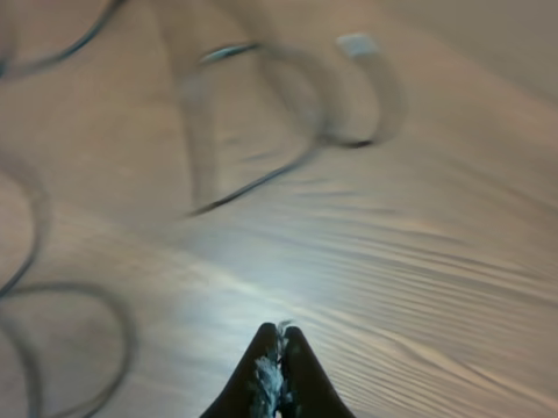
Relative to the camera, the spot at (500, 156) sits at a depth of 45 centimeters.
Out of the spot at (514, 59) and the spot at (293, 389), the one further from the camera is the spot at (514, 59).
The Euclidean distance from the spot at (514, 59) to the spot at (500, 156) measures 13 centimeters.
Relative to the spot at (127, 84), the spot at (288, 49) is further back by 6 centimeters.
In this image, the depth of the spot at (338, 119) is roughly 40 centimeters.
In this image, the depth of the spot at (11, 152) is roughly 30 centimeters.
Measured point to point, the spot at (127, 84) and the spot at (338, 119) are 21 centimeters apart.
